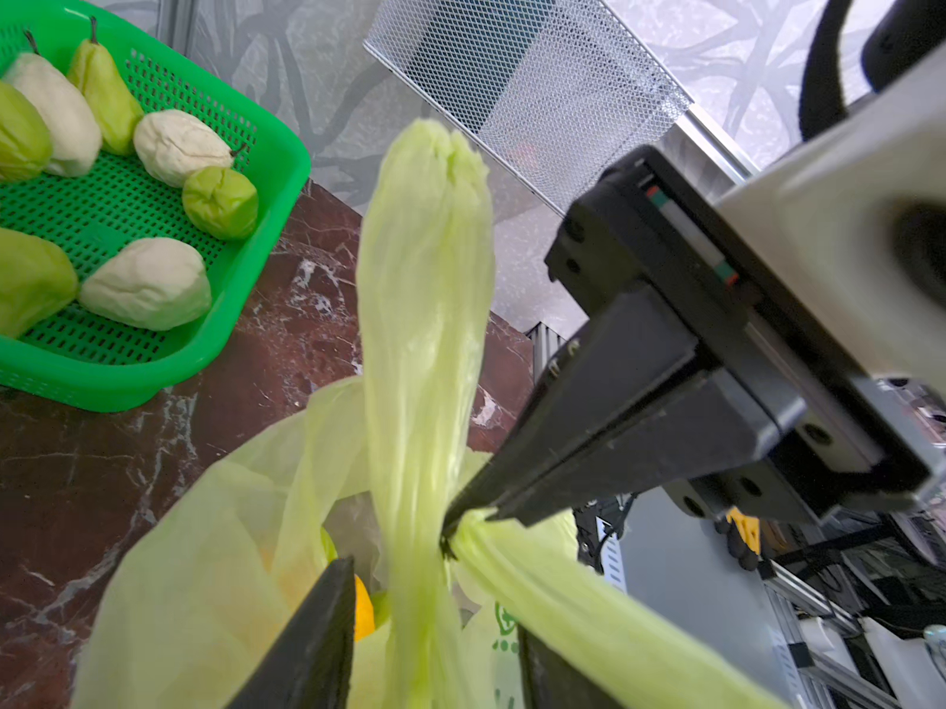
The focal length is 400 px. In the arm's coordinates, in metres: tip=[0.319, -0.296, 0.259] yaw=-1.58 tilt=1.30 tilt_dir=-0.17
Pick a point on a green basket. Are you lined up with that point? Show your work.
Green basket: pixel (105, 370)
Spot straight below the gripper: (227, 701)
Gap right in the picture ≈ -0.127 m
Gap up in the picture ≈ 0.117 m
Picture right, in the arm's axes = (cos(yaw), sin(yaw)) = (cos(-1.58), sin(-1.58)) = (-0.009, -1.000)
Picture up, in the arm's axes = (-sin(yaw), cos(yaw)) = (1.000, -0.009)
Move = gap right × picture right + gap up × picture up = -0.127 × (-0.009, -1.000) + 0.117 × (1.000, -0.009) = (0.118, 0.126) m
Goal = tip + move = (0.319, -0.296) + (0.118, 0.126) = (0.437, -0.170) m
Distance to move = √(0.118² + 0.126²) = 0.173 m
Lined up (within 0.02 m)? 0.173 ≥ 0.02, so no
